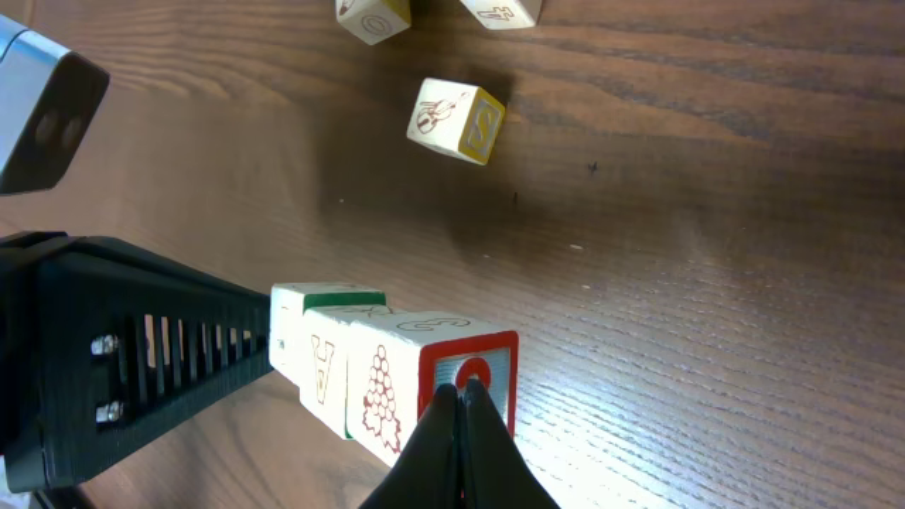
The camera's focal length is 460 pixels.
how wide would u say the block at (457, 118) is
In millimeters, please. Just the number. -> 41
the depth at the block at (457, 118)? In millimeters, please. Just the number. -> 202
